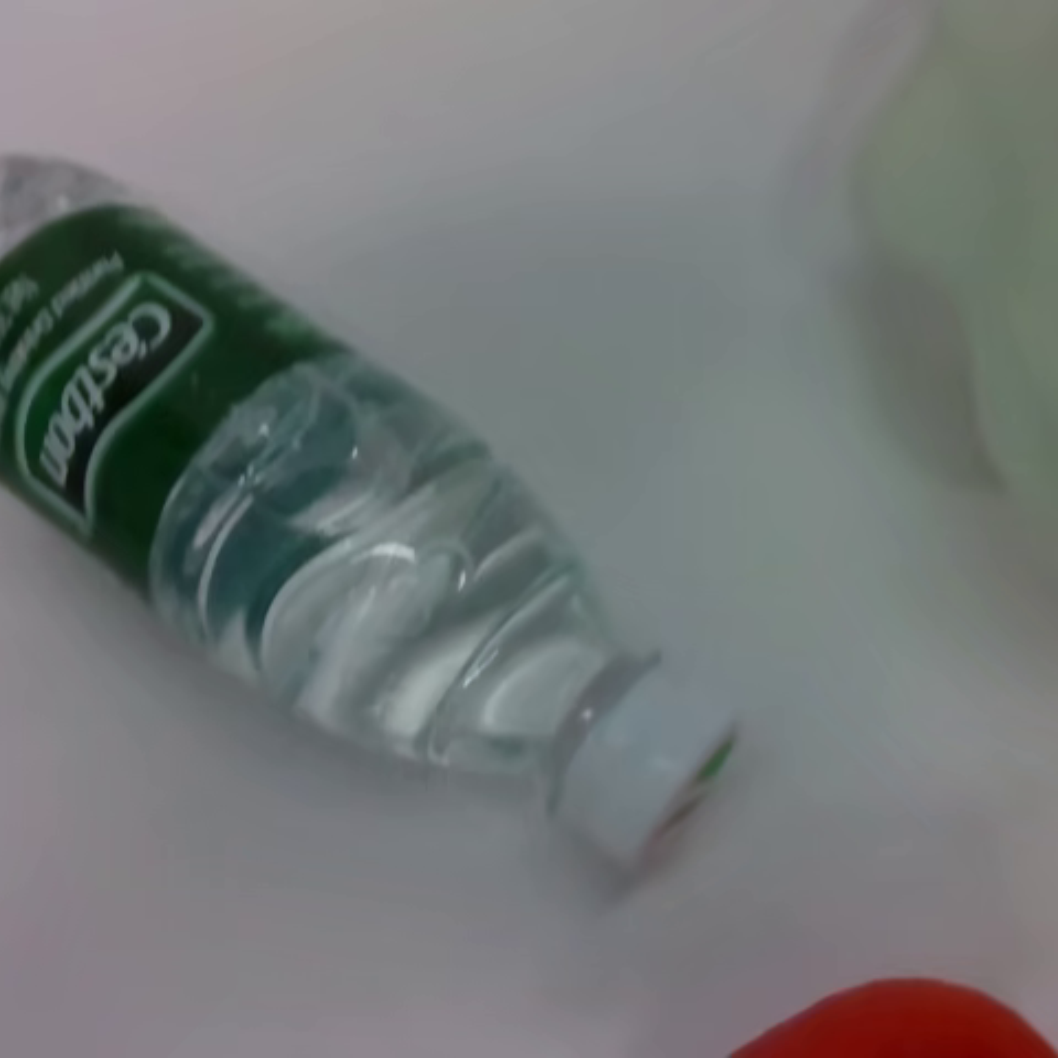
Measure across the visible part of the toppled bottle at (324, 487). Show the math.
True span: about 5.8 cm
Edges: (210, 653), (400, 379)
Apparent span = sqrt((400 - 210)^2 + (653 - 379)^2) = 333 px
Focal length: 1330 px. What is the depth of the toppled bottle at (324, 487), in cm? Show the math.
Depth = focal length * true span / apparent span = 1330 * 5.8 / 333 = 23.2 cm
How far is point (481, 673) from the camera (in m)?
0.224
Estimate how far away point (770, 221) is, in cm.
33.4
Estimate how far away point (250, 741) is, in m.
0.262
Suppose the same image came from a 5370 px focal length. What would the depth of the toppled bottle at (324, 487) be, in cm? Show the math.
Depth = focal length * true span / apparent span = 5370 * 5.8 / 333 = 93.5 cm
